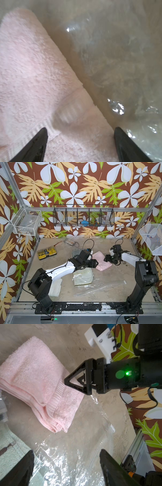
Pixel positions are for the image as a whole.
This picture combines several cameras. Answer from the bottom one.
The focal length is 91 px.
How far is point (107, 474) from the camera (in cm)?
8.3
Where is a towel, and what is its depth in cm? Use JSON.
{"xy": [38, 384], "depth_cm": 20.1}
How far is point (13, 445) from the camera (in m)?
0.154
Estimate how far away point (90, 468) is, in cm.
28.8
